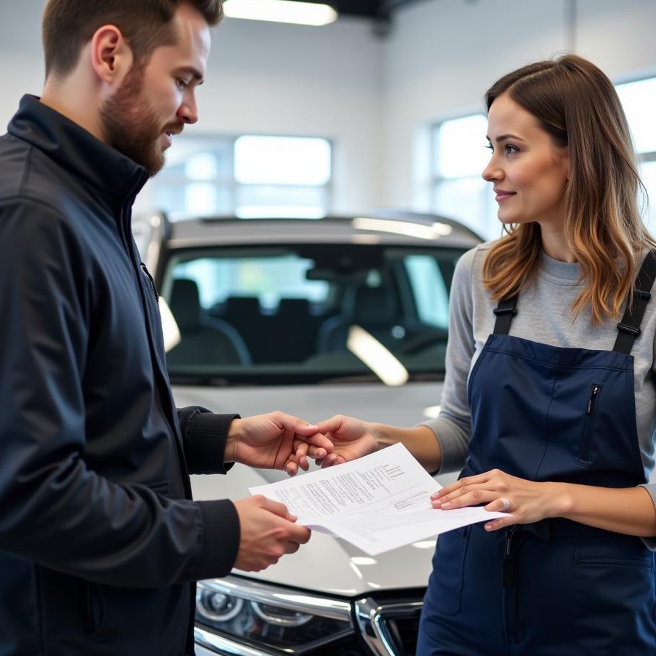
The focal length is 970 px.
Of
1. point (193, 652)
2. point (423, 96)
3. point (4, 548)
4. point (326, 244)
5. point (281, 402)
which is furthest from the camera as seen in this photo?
point (423, 96)

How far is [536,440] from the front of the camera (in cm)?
168

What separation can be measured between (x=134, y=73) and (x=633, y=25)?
7945 mm

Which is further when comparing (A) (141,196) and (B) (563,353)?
(A) (141,196)

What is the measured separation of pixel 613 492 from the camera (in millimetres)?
1612

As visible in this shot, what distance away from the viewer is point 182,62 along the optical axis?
1394 mm

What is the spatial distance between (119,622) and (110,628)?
1cm

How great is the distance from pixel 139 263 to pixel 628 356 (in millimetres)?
824

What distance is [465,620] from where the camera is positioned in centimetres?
169

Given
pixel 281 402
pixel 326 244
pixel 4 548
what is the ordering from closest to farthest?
pixel 4 548, pixel 281 402, pixel 326 244

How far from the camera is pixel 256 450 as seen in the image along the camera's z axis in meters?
1.81

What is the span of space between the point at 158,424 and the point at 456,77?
9.90 metres

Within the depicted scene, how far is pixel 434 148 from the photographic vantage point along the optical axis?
1161cm

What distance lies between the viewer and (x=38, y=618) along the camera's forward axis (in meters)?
1.27

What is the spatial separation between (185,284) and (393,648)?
169 centimetres

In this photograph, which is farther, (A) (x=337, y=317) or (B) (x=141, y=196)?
(B) (x=141, y=196)

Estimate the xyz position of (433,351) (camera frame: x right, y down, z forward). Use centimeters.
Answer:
(36, 8, 332)

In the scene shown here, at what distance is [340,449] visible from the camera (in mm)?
1938

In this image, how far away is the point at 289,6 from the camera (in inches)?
382

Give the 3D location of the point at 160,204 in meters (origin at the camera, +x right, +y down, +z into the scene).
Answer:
(-2.08, -1.53, 12.01)

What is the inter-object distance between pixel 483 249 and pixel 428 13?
32.6 feet

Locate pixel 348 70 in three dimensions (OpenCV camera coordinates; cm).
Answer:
(25, -322, 1209)
